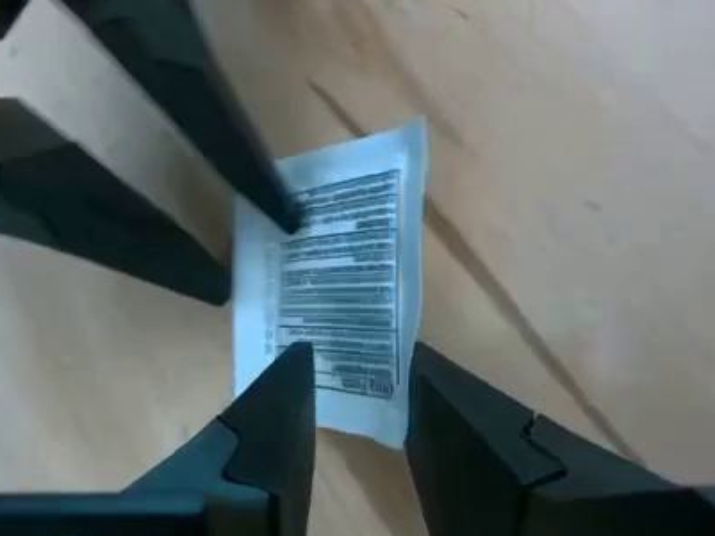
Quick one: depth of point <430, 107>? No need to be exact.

11 cm

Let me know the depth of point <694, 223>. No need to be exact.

9 cm

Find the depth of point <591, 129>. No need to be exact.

10 cm

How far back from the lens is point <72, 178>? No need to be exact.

11 cm

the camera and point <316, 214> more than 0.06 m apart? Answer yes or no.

yes

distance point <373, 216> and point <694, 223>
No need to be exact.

5 cm

